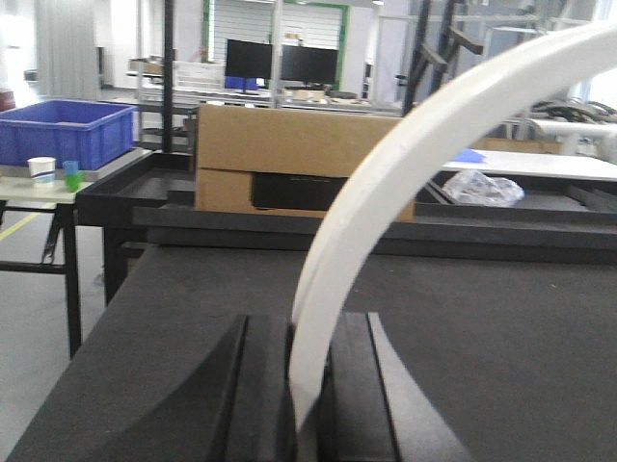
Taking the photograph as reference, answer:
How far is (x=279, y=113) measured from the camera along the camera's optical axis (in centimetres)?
93.2

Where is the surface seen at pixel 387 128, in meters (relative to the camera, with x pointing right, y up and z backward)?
(0.179, 0.162, -0.956)

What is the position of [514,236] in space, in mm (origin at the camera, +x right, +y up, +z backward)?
(451, -57, -998)

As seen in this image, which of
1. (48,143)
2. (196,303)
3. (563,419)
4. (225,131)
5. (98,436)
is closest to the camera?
(98,436)

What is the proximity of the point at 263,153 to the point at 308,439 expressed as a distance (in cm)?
88.0

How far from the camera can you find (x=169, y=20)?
5.675ft

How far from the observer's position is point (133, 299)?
0.773 meters

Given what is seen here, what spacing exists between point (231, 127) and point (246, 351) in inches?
34.35

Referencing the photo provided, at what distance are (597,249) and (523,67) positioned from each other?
1.123 metres

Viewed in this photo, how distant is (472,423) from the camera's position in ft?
1.829

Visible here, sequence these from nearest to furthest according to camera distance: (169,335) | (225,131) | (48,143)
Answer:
(169,335) < (225,131) < (48,143)

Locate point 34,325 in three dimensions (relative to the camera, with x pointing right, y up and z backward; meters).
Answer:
(-1.110, -0.493, -2.019)

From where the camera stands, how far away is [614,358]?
0.705 metres

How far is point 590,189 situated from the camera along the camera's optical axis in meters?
1.960

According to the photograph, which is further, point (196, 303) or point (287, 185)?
point (287, 185)

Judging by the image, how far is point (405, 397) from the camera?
7.9 centimetres

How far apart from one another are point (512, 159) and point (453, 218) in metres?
1.335

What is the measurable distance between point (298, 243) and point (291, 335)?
0.898m

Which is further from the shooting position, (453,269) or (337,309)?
(453,269)

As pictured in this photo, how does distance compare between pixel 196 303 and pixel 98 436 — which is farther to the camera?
pixel 196 303

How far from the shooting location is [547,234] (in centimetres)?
100.2

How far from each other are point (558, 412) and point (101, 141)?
1.429m

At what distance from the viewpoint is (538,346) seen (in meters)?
0.720
